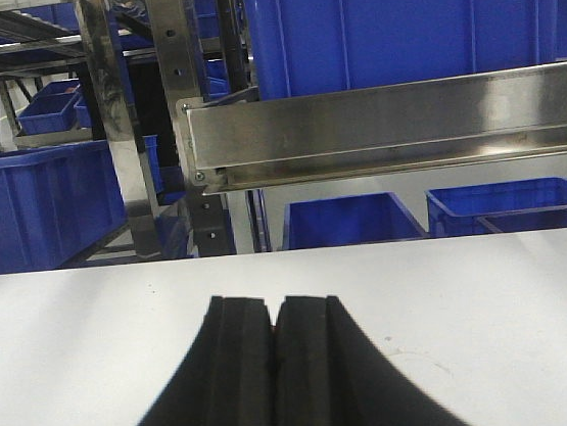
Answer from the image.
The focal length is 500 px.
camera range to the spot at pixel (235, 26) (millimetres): 1229
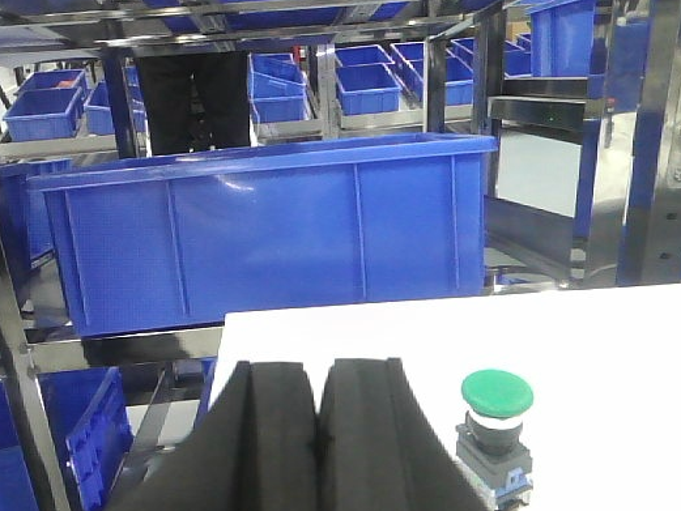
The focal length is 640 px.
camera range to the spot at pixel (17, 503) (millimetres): 929
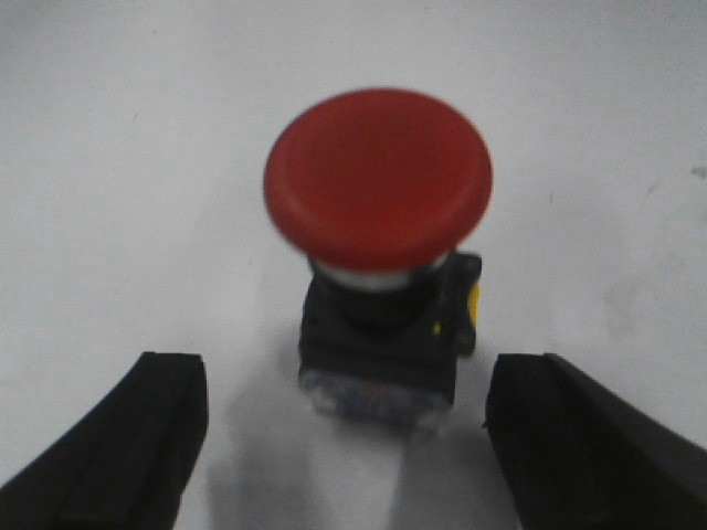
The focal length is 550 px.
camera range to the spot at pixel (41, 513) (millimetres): 66
